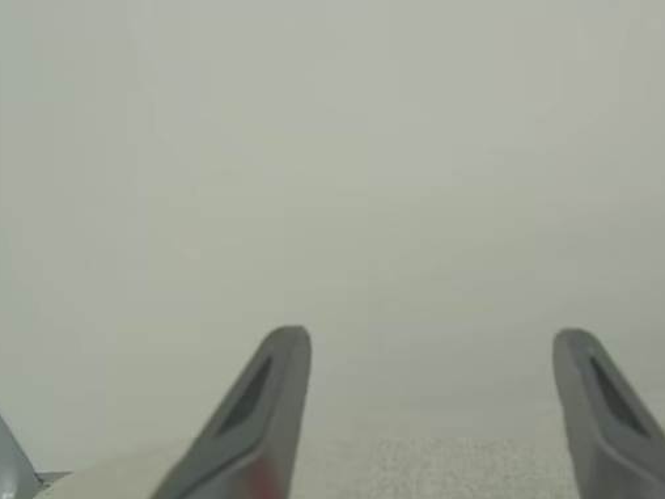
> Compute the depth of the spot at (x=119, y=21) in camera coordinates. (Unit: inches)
~23.3 inches
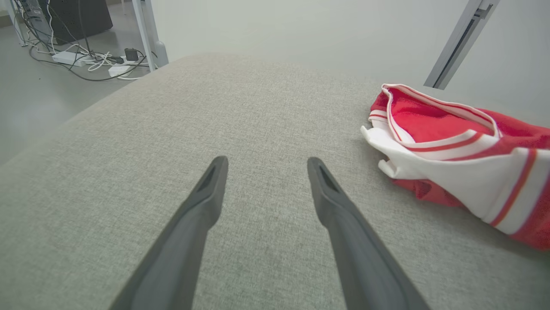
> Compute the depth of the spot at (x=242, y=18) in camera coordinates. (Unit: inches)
~27.5 inches
